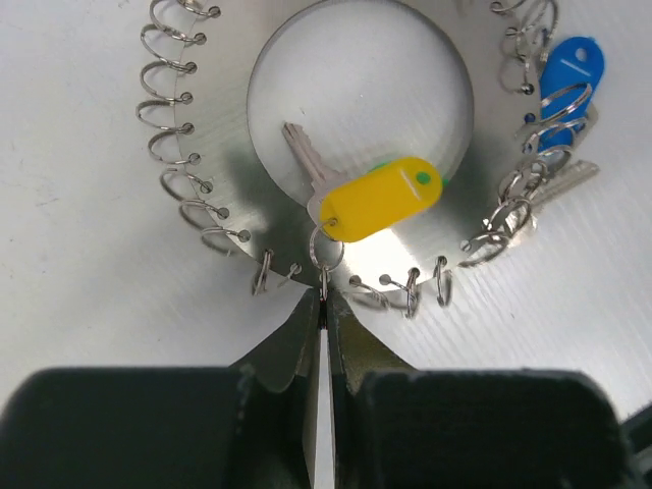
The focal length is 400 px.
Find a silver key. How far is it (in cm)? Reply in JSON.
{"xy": [324, 177], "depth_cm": 15.5}
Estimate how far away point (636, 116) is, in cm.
15.9
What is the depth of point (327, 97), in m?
0.16
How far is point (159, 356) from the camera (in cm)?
17.3
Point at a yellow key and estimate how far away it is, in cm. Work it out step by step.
Position in the image: (405, 187)
Edges: (326, 224), (439, 172)
Size in the image = √((439 − 326)² + (224 − 172)²) = 124 px
Actual size ≈ 4.6 cm
Depth = focal length × actual size / size in the image = 400 × 4.6 / 124 = 14.8 cm
